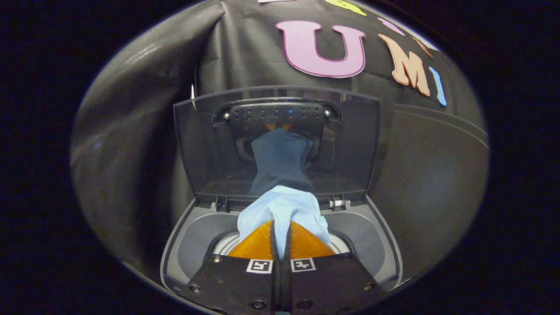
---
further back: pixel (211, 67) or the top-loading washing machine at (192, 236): Pixel (211, 67)
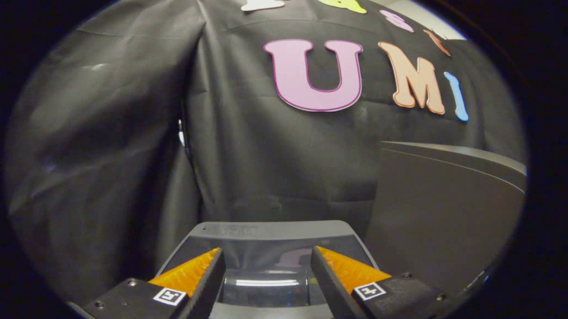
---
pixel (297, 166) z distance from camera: 30.0 centimeters
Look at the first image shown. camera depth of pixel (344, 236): 21.8 centimeters
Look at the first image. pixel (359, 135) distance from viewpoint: 21.1 centimeters
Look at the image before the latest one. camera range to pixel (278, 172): 23.0 centimeters
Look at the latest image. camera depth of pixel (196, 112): 28.7 centimeters
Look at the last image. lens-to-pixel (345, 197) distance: 30.6 centimeters
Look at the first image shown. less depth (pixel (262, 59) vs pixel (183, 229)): Pixel (183, 229)
